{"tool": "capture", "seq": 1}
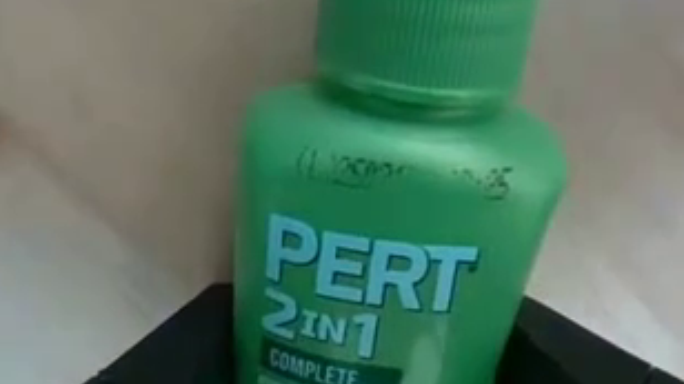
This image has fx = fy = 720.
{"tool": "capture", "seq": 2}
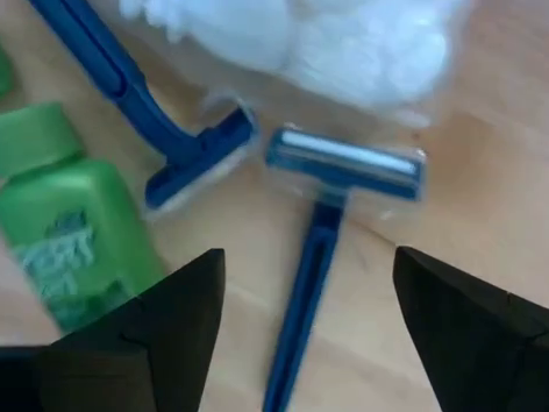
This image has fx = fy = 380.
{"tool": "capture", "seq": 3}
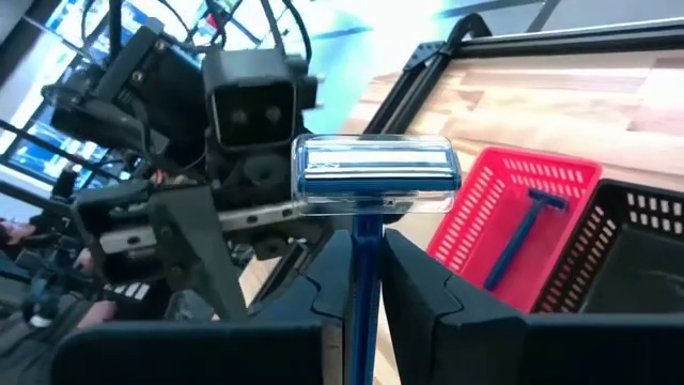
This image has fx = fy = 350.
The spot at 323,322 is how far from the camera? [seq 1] roughly 3.5 in
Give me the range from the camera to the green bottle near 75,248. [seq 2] roughly 4.0 in
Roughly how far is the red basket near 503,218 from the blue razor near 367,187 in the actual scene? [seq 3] roughly 13.7 in
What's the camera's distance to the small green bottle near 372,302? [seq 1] roughly 3.4 in
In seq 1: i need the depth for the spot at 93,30 roughly 3.8 in
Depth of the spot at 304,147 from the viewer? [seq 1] roughly 3.3 in
